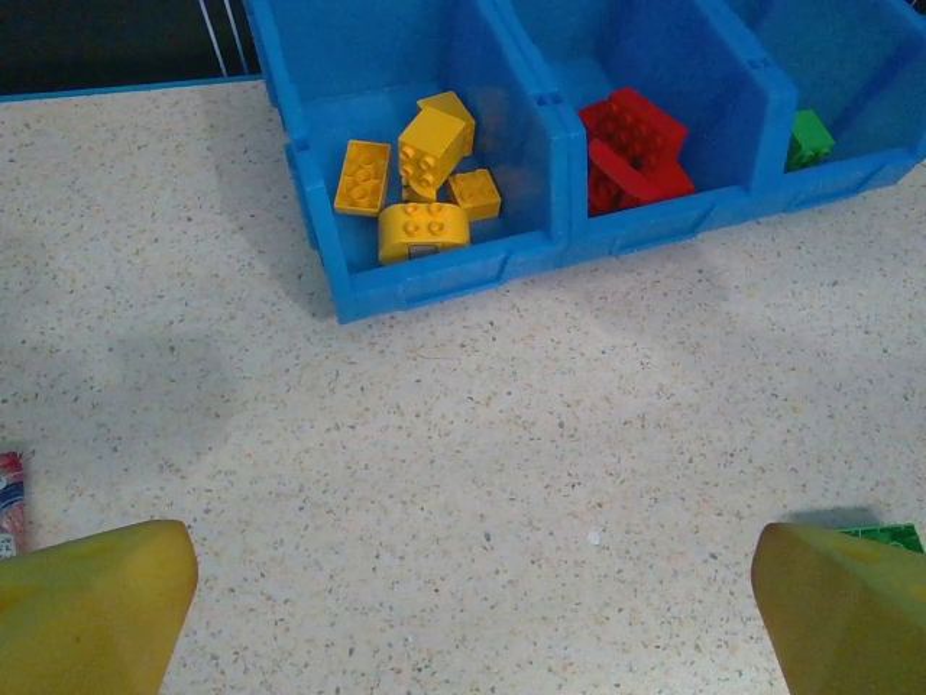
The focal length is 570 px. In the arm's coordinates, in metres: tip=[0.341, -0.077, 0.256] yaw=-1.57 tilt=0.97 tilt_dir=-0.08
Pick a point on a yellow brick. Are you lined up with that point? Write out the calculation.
Yellow brick: pixel (415, 230)
Spot straight below the gripper: (422, 617)
Offset right in the picture ≈ -0.016 m
Offset up in the picture ≈ 0.226 m
Picture right, in the arm's axes = (cos(yaw), sin(yaw)) = (cos(-1.57), sin(-1.57)) = (0.001, -1.000)
Picture up, in the arm's axes = (-sin(yaw), cos(yaw)) = (1.000, 0.001)
Move = offset right × picture right + offset up × picture up = -0.016 × (0.001, -1.000) + 0.226 × (1.000, 0.001) = (0.226, 0.016) m
Goal = tip + move = (0.341, -0.077) + (0.226, 0.016) = (0.567, -0.061) m
Length of the move = √(0.226² + 0.016²) = 0.227 m
Lined up (within 0.02 m)? 0.227 ≥ 0.02, so no
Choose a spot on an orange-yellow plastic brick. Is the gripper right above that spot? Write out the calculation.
Orange-yellow plastic brick: pixel (365, 173)
Spot straight below the gripper: (422, 617)
Offset right in the picture ≈ -0.056 m
Offset up in the picture ≈ 0.292 m
Picture right, in the arm's axes = (cos(yaw), sin(yaw)) = (cos(-1.57), sin(-1.57)) = (0.001, -1.000)
Picture up, in the arm's axes = (-sin(yaw), cos(yaw)) = (1.000, 0.001)
Move = offset right × picture right + offset up × picture up = -0.056 × (0.001, -1.000) + 0.292 × (1.000, 0.001) = (0.292, 0.056) m
Goal = tip + move = (0.341, -0.077) + (0.292, 0.056) = (0.633, -0.021) m
Length of the move = √(0.292² + 0.056²) = 0.297 m
Lined up (within 0.02 m)? 0.297 ≥ 0.02, so no
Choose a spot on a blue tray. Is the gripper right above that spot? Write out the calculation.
Blue tray: pixel (734, 65)
Spot straight below the gripper: (422, 617)
Offset right in the picture ≈ 0.189 m
Offset up in the picture ≈ 0.329 m
Picture right, in the arm's axes = (cos(yaw), sin(yaw)) = (cos(-1.57), sin(-1.57)) = (0.001, -1.000)
Picture up, in the arm's axes = (-sin(yaw), cos(yaw)) = (1.000, 0.001)
Move = offset right × picture right + offset up × picture up = 0.189 × (0.001, -1.000) + 0.329 × (1.000, 0.001) = (0.329, -0.189) m
Goal = tip + move = (0.341, -0.077) + (0.329, -0.189) = (0.670, -0.266) m
Length of the move = √(0.329² + (-0.189)²) = 0.379 m
Lined up (within 0.02 m)? 0.379 ≥ 0.02, so no
